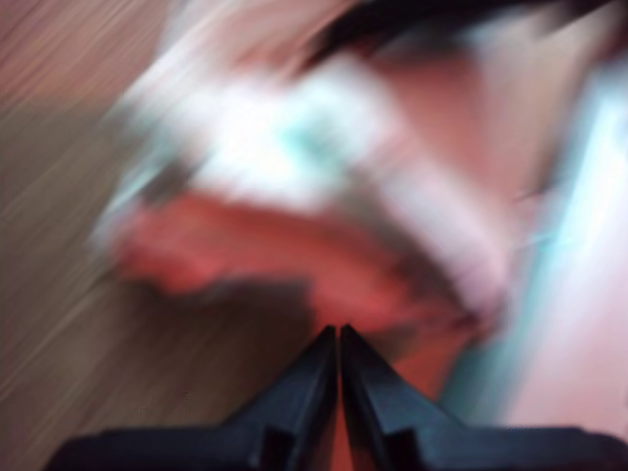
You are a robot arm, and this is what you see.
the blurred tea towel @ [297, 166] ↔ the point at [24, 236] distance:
3.2 inches
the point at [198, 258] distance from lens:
5.1 inches
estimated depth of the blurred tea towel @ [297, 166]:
5.8 inches
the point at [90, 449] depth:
2.2 inches
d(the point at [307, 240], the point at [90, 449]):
3.7 inches
